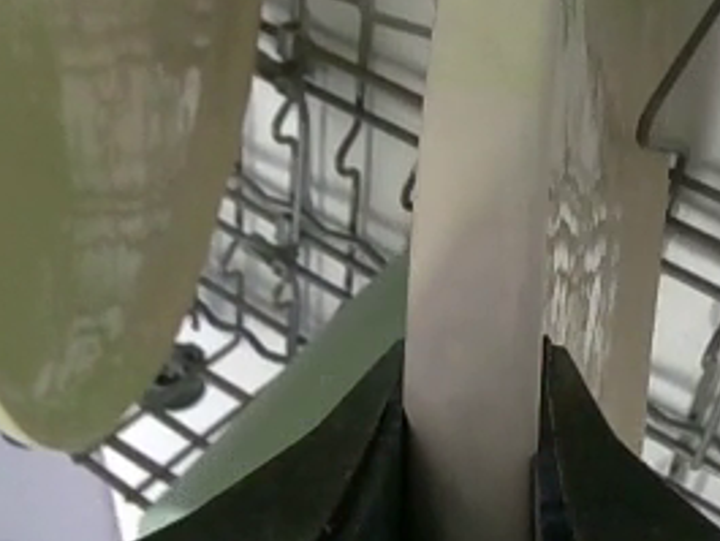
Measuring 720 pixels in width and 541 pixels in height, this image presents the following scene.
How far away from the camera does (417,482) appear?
114 mm

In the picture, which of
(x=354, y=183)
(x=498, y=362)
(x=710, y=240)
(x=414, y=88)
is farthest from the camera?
(x=354, y=183)

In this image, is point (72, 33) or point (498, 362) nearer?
point (498, 362)

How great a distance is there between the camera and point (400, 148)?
375mm

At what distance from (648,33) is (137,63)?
13.3 cm

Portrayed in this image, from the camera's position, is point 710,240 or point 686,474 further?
point 686,474

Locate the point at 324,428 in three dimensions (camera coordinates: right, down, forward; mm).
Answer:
(-3, 16, 111)

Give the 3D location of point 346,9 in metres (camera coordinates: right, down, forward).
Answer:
(-0.004, -0.087, 0.358)

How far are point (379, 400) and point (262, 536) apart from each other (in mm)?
37

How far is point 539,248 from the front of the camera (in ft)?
0.361

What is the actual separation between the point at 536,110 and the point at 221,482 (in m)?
0.211

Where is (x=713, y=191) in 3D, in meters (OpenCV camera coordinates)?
(0.101, -0.023, 0.296)

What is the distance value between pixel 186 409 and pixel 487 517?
396 millimetres

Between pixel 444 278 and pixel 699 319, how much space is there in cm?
23.5

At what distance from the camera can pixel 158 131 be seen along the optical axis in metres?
0.319

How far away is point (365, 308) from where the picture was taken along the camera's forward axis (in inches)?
13.92

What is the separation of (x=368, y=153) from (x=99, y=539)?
1.504ft

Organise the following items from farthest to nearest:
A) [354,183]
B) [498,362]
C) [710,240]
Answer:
[354,183] → [710,240] → [498,362]

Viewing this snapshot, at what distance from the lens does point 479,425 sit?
0.111 m

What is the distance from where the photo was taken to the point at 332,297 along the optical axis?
0.445m

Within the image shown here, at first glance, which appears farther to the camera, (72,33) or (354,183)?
(354,183)

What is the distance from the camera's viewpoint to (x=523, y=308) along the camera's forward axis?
10.9cm

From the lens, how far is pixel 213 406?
49.6cm
